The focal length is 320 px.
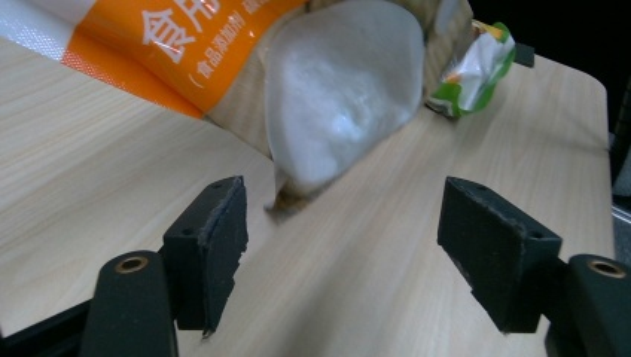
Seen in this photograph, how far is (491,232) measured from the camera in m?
0.08

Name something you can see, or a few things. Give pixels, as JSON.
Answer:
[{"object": "bag", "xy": [335, 89]}]

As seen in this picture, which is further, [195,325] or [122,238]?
[122,238]

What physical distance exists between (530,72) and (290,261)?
0.32 meters

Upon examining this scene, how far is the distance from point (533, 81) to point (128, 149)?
14.08 inches

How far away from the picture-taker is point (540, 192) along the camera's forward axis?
8.63 inches

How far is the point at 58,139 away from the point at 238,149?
107 millimetres

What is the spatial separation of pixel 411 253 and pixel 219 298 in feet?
0.42

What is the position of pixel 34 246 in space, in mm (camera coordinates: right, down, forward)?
(-134, 32, 152)

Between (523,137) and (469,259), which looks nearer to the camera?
(469,259)

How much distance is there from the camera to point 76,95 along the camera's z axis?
0.22 m

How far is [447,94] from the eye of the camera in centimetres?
23.7

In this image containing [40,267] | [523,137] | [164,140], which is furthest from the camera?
[523,137]

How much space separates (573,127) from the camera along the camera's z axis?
274mm

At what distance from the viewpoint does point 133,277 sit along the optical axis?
0.200 feet

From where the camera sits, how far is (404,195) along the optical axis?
0.662 feet

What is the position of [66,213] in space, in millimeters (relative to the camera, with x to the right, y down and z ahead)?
(-129, 18, 165)

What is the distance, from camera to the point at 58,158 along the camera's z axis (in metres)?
0.19
